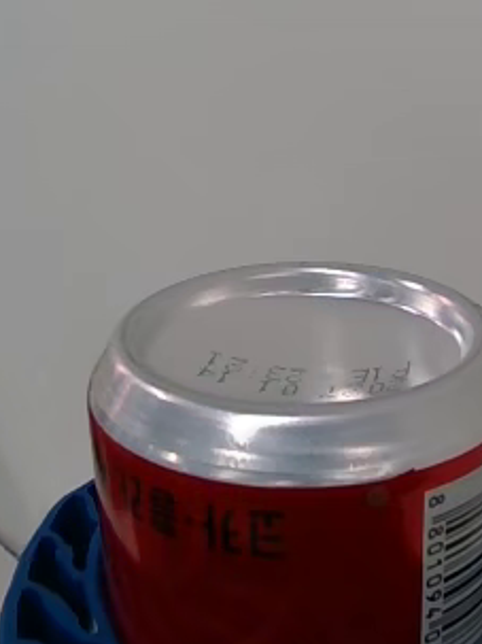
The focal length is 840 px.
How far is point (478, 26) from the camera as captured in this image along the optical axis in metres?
0.23

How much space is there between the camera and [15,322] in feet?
1.80

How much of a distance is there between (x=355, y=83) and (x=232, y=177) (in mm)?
80

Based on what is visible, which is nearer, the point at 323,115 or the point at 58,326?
the point at 323,115

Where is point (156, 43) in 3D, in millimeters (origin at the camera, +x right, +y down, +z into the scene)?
(-35, -114, 335)

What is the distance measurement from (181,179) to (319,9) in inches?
4.52

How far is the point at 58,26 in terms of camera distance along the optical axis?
381 millimetres

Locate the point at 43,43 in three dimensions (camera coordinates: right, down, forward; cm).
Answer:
(-9.5, -13.4, 39.5)

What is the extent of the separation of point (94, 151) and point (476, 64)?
0.718 ft

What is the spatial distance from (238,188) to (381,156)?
0.08 m

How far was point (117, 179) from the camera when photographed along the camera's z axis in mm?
395

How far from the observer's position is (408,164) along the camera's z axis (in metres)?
0.27

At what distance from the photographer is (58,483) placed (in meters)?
0.60

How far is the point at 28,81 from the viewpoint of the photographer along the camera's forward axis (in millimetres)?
420

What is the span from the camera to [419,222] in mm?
274

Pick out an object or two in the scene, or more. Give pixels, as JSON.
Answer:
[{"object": "can", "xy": [304, 523]}]
